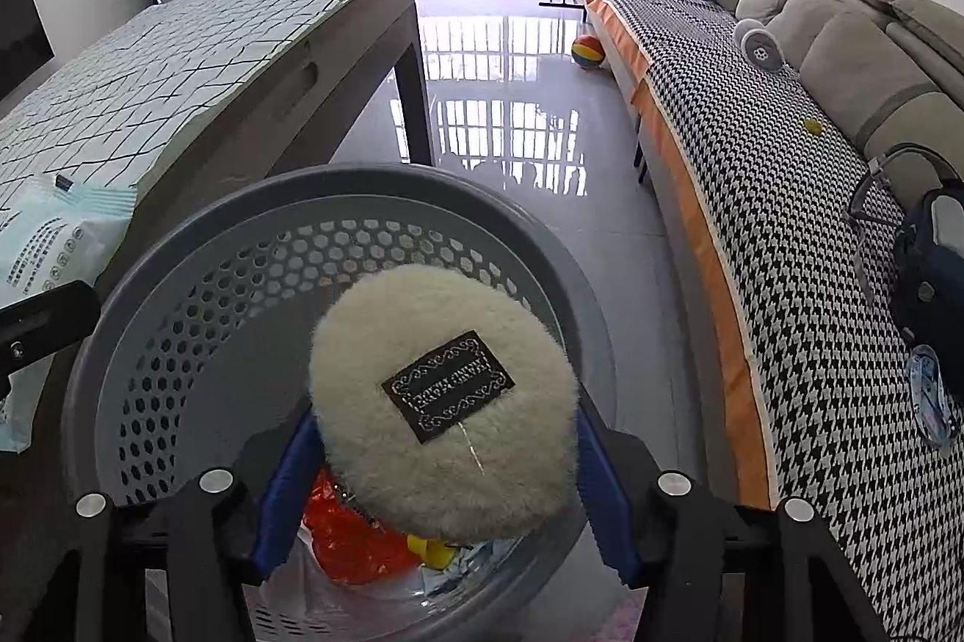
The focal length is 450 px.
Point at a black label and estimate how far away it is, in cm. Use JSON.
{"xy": [445, 413], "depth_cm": 8.9}
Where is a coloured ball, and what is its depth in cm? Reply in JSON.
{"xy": [589, 51], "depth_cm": 184.3}
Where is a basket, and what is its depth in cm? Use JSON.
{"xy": [210, 376], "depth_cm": 28.0}
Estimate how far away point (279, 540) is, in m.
0.07
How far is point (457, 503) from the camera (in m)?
0.08
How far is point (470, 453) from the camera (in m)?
0.09
